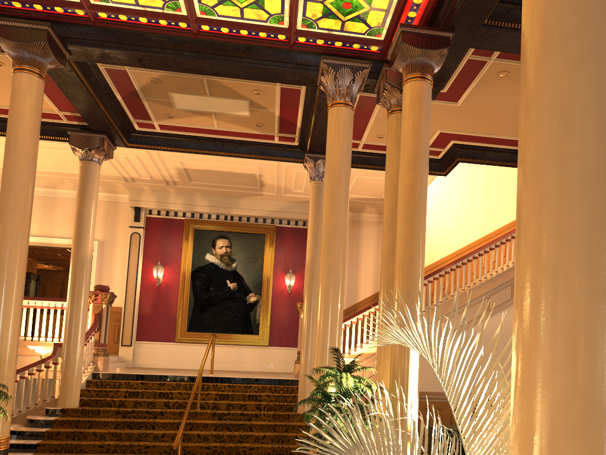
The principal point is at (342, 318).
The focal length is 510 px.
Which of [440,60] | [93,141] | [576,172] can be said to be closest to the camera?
[576,172]

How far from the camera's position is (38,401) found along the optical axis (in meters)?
9.15

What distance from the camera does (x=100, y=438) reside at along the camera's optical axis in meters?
8.52

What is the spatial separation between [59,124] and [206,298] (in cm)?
580

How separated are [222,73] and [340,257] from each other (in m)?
3.15

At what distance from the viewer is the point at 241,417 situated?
9412mm

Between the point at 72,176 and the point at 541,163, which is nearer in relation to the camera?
the point at 541,163

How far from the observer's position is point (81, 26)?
6.61 m

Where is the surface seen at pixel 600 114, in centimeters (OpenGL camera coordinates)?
(53, 43, -107)

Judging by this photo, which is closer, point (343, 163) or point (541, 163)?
point (541, 163)

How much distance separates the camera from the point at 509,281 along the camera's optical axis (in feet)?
38.9

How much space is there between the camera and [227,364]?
46.8ft

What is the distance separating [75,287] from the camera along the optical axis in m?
9.21

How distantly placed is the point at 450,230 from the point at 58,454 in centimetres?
1187

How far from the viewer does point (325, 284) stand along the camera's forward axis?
21.8 feet

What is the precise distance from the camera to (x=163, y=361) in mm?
14048

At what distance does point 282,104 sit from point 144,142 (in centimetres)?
314

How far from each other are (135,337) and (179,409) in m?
5.33

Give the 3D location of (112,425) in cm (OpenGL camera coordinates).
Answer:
(-393, -182, -883)

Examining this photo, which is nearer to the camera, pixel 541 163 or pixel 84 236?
pixel 541 163

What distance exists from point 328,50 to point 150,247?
29.6ft

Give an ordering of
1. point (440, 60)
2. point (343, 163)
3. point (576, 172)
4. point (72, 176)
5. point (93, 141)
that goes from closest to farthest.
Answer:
1. point (576, 172)
2. point (440, 60)
3. point (343, 163)
4. point (93, 141)
5. point (72, 176)

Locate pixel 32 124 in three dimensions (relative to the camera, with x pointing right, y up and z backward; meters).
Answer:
(-3.86, 2.39, -6.32)
